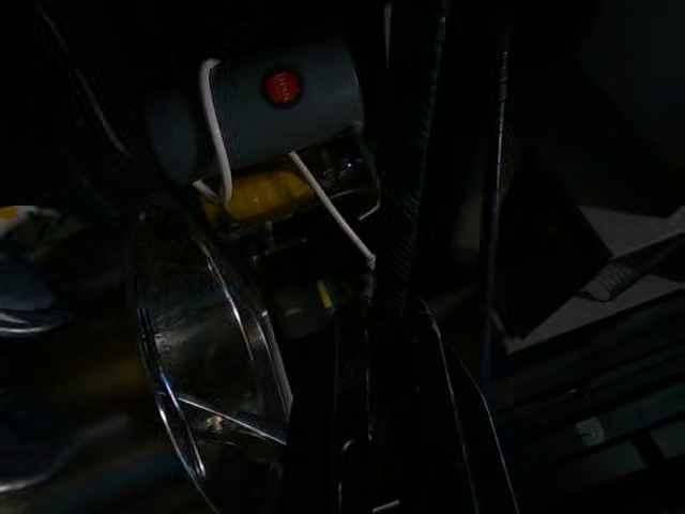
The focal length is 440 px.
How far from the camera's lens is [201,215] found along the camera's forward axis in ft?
1.96

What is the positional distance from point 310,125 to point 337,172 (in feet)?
0.48

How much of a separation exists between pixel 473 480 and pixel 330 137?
48.6 centimetres

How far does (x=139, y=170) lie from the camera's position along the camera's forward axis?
0.39 metres

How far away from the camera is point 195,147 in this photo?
0.47 m

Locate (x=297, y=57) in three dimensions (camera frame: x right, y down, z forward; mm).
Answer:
(-49, -203, 449)

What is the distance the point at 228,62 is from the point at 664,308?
1063mm

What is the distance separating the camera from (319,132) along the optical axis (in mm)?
497

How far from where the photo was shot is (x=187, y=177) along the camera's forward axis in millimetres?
494

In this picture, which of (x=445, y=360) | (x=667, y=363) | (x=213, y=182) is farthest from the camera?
(x=667, y=363)

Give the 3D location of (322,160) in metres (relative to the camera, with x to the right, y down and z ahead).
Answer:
(-0.031, -0.131, 0.610)

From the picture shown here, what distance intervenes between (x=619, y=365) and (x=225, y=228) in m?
0.89

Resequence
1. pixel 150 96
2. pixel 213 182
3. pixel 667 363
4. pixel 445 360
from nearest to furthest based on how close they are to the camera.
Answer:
pixel 445 360
pixel 150 96
pixel 213 182
pixel 667 363

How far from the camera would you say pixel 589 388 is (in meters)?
0.95

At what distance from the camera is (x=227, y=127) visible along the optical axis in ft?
1.50

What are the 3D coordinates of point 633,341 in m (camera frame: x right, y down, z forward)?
(0.659, 0.201, 0.986)

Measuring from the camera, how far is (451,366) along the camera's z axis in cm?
7.7

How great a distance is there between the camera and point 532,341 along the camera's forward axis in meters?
0.99

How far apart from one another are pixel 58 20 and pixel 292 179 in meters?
0.35

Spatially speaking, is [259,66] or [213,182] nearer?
[259,66]

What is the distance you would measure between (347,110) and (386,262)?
1.388ft

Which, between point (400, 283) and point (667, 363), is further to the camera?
point (667, 363)
